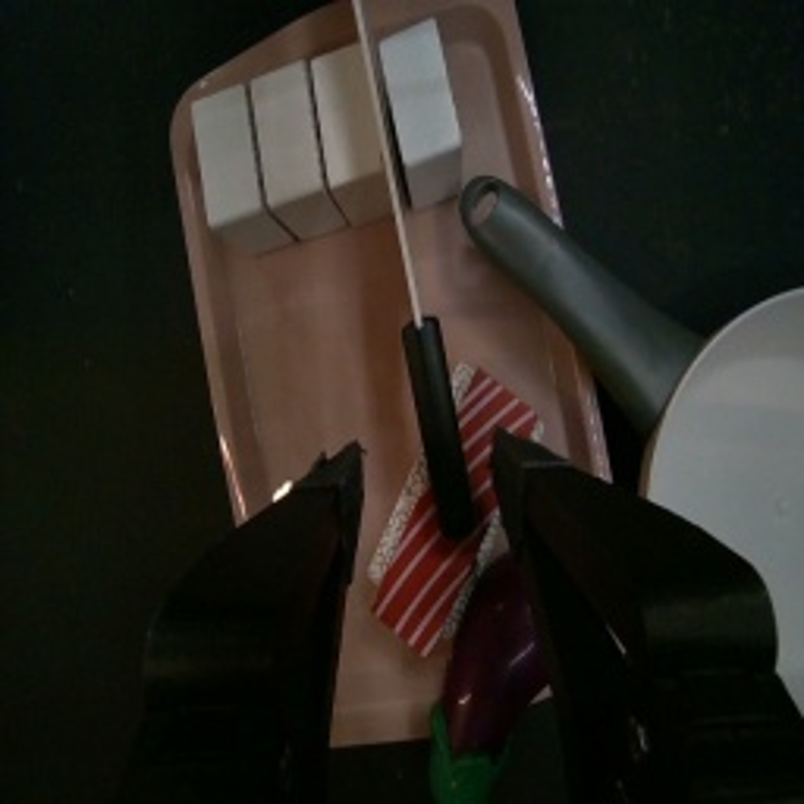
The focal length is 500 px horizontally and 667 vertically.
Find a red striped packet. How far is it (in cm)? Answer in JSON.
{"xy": [403, 592], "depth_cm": 17.1}
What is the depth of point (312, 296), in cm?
21.1
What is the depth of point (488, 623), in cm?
16.9
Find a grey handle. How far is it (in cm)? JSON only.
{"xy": [582, 299], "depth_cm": 16.8}
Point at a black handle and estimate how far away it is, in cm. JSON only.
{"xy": [438, 394], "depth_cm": 15.1}
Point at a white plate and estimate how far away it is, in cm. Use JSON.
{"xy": [739, 394], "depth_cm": 17.5}
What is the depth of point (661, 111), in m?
0.190
